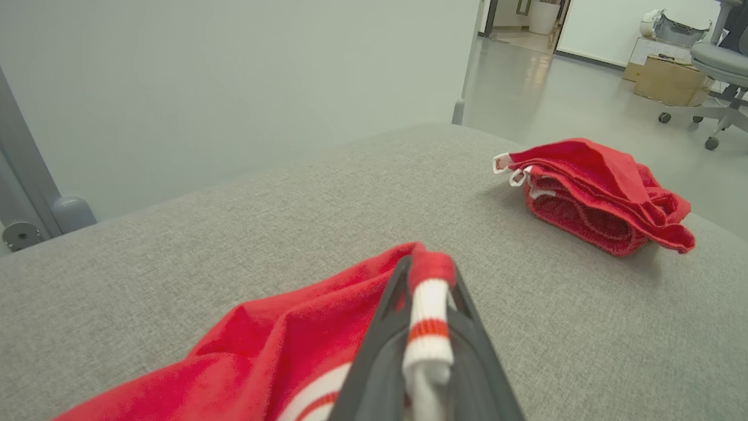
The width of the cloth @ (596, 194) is 7 cm.
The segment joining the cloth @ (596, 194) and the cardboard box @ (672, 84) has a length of 323 cm.
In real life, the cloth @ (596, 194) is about 15 cm long.
